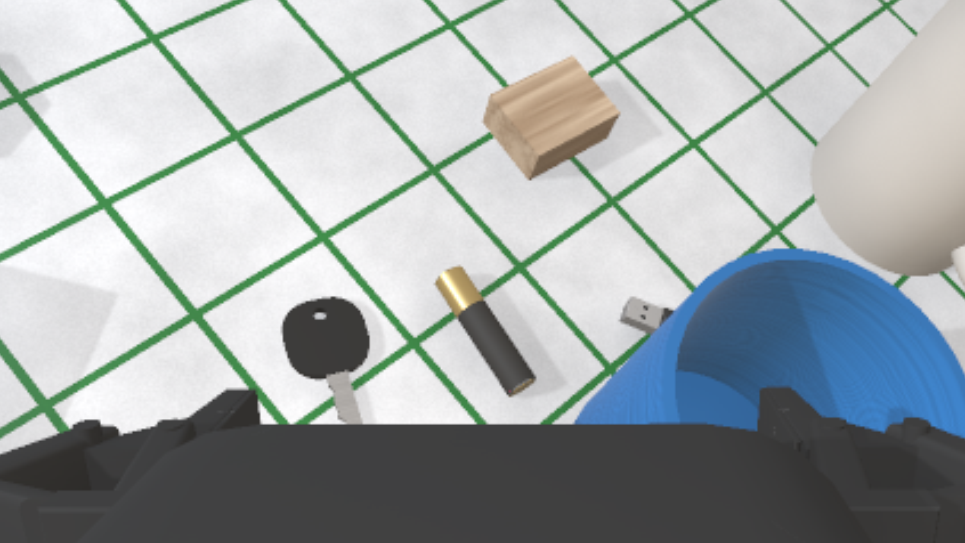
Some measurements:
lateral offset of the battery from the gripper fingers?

Left by 0.012m.

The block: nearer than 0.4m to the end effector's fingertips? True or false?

True.

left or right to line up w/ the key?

Left.

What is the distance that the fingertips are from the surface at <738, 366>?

0.112m.

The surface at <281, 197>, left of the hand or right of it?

Left.

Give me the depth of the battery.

0.255m.

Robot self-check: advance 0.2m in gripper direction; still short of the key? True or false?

False.

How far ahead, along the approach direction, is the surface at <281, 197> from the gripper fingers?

0.106m.

